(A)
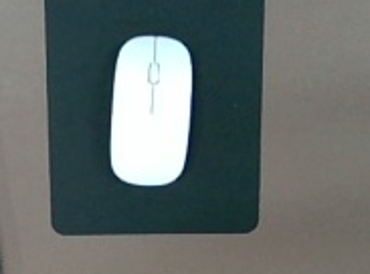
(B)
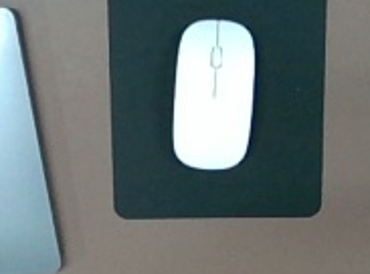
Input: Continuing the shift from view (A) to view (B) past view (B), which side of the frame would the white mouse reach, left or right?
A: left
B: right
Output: B
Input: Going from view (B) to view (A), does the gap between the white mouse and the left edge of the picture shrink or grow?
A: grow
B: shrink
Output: B
